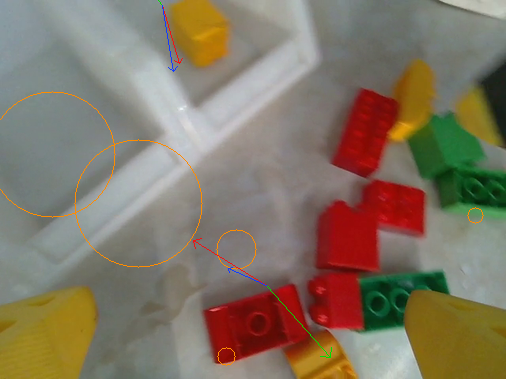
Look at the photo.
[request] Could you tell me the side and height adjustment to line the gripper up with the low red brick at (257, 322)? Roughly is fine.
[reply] right 0 centimetres and down 8 centimetres
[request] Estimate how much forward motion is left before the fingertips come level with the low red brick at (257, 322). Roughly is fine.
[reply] 6 centimetres
